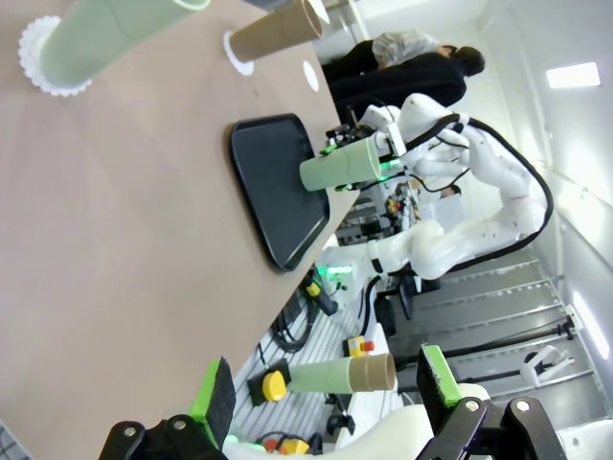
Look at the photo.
Question: the camera and pixel [67, 300] more than 500 millimeters apart?
Answer: No.

Question: How far off is the bare coaster at [310, 76] from the tray at [273, 187]? (in mm)
Answer: About 543 millimeters.

Question: What's the z-distance of the tray at [273, 187] from the camera? (in mm)
Answer: About 617 millimeters.

Question: Between the bare coaster at [310, 76] and the brown cup at [278, 35], what's closest to the camera?
Answer: The brown cup.

Question: Say how far the green cup at [342, 169] is from pixel [266, 169]. (in mm)
Answer: About 169 millimeters.

